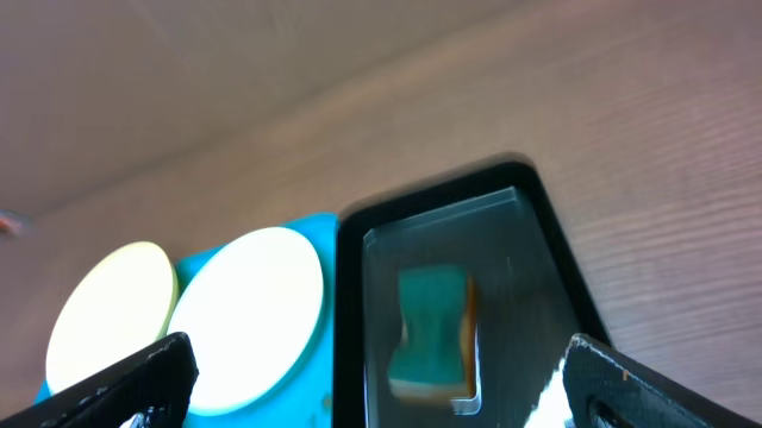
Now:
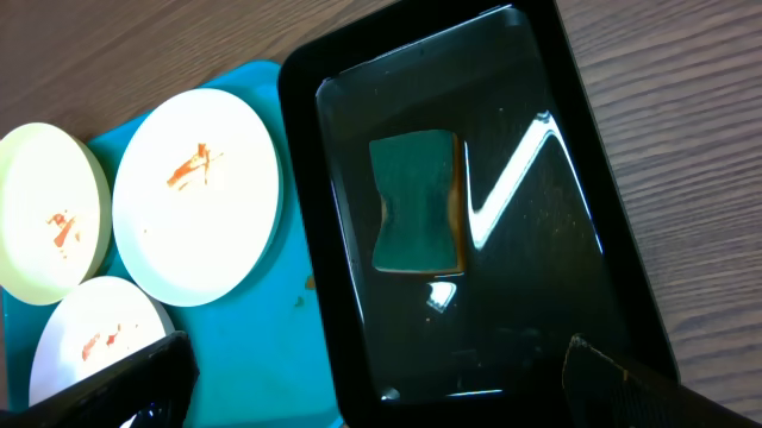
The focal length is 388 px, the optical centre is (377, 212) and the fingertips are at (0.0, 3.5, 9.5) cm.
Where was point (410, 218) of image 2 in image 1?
[426, 337]
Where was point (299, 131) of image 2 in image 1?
[346, 259]
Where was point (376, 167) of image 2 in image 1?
[402, 291]
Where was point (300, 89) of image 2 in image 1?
[354, 231]
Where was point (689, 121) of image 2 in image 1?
[665, 275]
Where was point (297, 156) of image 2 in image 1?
[339, 276]
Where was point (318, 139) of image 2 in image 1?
[359, 271]
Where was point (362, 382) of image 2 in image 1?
out of view
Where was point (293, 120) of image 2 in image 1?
[343, 252]
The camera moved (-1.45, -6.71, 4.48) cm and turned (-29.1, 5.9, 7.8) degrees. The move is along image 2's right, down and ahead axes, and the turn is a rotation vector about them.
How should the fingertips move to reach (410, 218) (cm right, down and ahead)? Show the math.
Match in image 1: (426, 337)
Lens distortion: small
Without the rotation = (426, 337) rotated by (29.1, -5.9, -7.8) degrees = (387, 130)
Shift in y = 130 - 218 = -88 px
Pixels from centre = 130 - 212 = -82 px
Depth = (focal length * move down - pixels from centre * move ahead) / shift = (388 * (-6.71) - (-82) * 4.48) / (-88) = (-2603.48 - (-367.36)) / (-88) = -2236.12 / (-88) = 25.4 cm
Right of the camera = (x - centre x) * depth / focal length = (410 - 377) * 25.4 / 388 = 2.2 cm
Down from the camera = (y - centre y) * depth / focal length = (218 - 212) * 25.4 / 388 = 0.4 cm
From the fingertips = (right, down, depth) - fingertips = (2.2, 0.4, 25.4) - (0.0, 3.5, 9.5) = (2.2, -3.1, 15.9) cm
Would the fingertips close on that exact spot? no
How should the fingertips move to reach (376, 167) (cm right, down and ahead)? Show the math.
Match in image 1: (402, 291)
Lens distortion: small
Without the rotation = (402, 291) rotated by (29.1, -5.9, -7.8) degrees = (358, 88)
Shift in y = 88 - 167 = -79 px
Pixels from centre = 88 - 212 = -124 px
Depth = (focal length * move down - pixels from centre * move ahead) / shift = (388 * (-6.71) - (-124) * 4.48) / (-79) = (-2603.48 - (-555.52)) / (-79) = -2047.96 / (-79) = 25.9 cm
Right of the camera = (x - centre x) * depth / focal length = (376 - 377) * 25.9 / 388 = -0.1 cm
Down from the camera = (y - centre y) * depth / focal length = (167 - 212) * 25.9 / 388 = -3.0 cm
From the fingertips = (right, down, depth) - fingertips = (-0.1, -3.0, 25.9) - (0.0, 3.5, 9.5) = (-0.1, -6.5, 16.4) cm
Would the fingertips close on that exact spot? no
